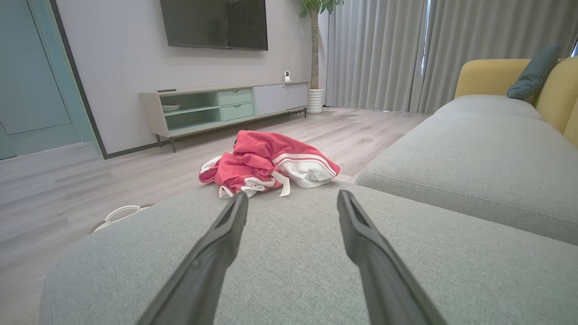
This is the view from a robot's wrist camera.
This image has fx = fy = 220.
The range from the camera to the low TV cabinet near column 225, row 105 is 223 cm.
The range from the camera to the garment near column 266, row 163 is 40 cm.
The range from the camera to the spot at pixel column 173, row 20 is 191 cm.
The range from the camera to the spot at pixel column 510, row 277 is 22 cm.
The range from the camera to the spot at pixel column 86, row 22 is 155 cm.
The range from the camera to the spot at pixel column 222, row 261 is 8 cm.
